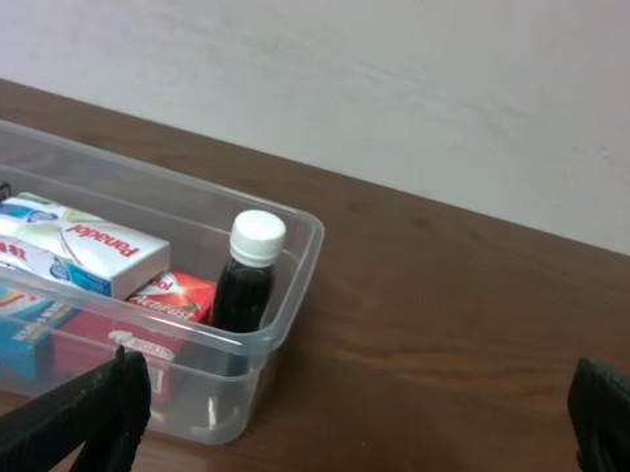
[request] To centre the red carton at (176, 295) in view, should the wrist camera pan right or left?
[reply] left
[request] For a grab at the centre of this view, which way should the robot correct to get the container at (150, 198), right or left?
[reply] left
